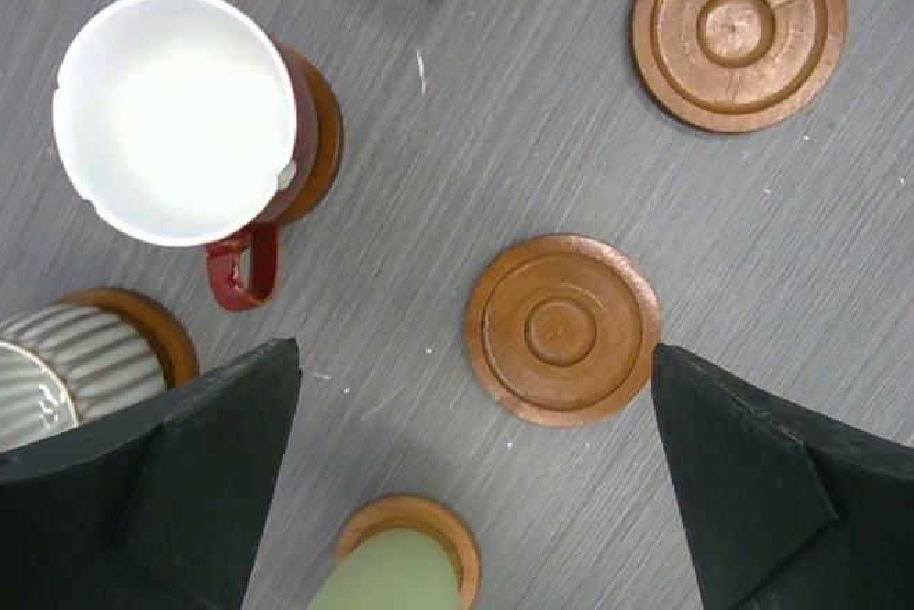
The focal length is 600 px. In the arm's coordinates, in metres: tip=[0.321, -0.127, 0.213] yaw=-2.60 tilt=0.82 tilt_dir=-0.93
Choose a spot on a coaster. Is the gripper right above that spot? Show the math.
Coaster: pixel (563, 307)
Going straight down, the gripper lands at: (514, 291)
Gap right in the image ≈ 0.028 m
Gap up in the image ≈ -0.008 m
Image right, in the arm's axes = (cos(yaw), sin(yaw)) = (cos(-2.60), sin(-2.60)) = (-0.857, -0.516)
Image up, in the arm's axes = (-sin(yaw), cos(yaw)) = (0.516, -0.857)
Move = gap right × image right + gap up × image up = 0.028 × (-0.857, -0.516) + (-0.008) × (0.516, -0.857) = (-0.028, -0.008) m
Target = tip + move = (0.321, -0.127) + (-0.028, -0.008) = (0.293, -0.135) m
Length of the move = √((-0.028)² + (-0.008)²) = 0.029 m
Lined up (within 0.02 m)? 0.029 ≥ 0.02, so no
